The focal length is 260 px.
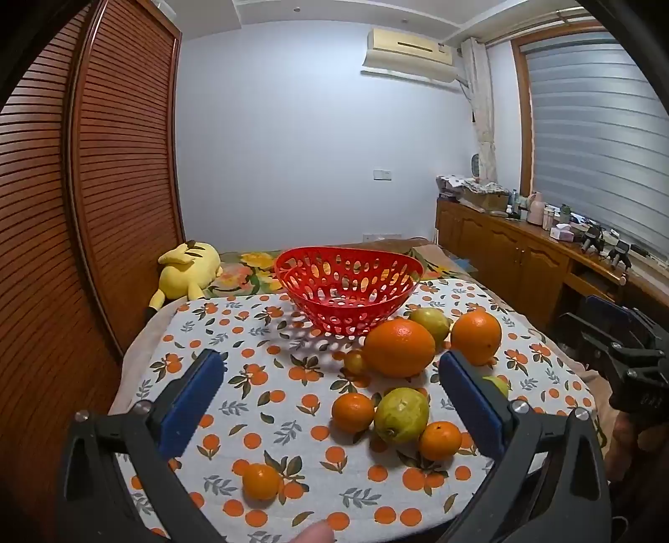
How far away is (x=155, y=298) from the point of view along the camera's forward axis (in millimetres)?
852

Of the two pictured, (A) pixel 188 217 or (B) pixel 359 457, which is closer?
(B) pixel 359 457

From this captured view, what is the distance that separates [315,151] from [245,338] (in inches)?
78.56

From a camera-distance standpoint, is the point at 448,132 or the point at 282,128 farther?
the point at 448,132

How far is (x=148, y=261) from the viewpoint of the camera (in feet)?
2.80

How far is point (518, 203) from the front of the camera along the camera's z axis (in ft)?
5.20

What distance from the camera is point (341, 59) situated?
165.3 centimetres

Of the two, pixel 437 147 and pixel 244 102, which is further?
pixel 437 147

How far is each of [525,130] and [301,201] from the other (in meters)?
2.08

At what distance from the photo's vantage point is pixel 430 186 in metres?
2.28

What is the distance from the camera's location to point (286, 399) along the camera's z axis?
292 millimetres

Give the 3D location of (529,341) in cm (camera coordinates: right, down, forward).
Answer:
(36.4, 11.9, 36.2)

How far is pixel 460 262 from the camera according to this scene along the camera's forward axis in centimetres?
193.6

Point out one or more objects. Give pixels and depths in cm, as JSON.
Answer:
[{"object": "orange-print tablecloth", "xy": [201, 326], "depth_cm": 42.4}]

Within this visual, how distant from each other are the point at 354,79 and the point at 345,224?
4.511ft

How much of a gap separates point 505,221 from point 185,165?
2.62 metres

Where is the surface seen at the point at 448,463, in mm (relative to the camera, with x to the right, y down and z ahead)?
(123, 197, 197)

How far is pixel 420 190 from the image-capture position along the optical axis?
2.29 m
